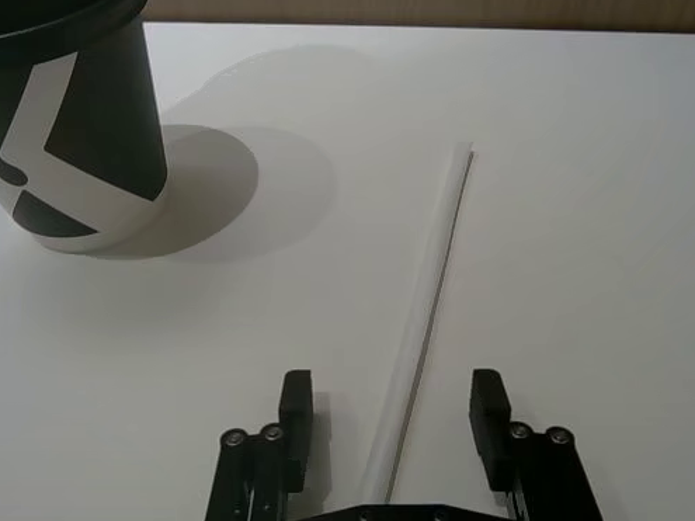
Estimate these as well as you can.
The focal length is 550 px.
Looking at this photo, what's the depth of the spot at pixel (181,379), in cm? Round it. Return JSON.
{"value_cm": 19}
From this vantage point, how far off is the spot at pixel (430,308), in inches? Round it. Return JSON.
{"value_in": 8}
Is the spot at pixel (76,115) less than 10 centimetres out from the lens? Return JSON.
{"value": false}
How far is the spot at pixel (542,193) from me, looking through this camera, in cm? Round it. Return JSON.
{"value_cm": 26}
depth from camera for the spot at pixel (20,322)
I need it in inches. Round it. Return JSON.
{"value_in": 8}
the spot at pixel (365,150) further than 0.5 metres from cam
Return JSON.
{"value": false}
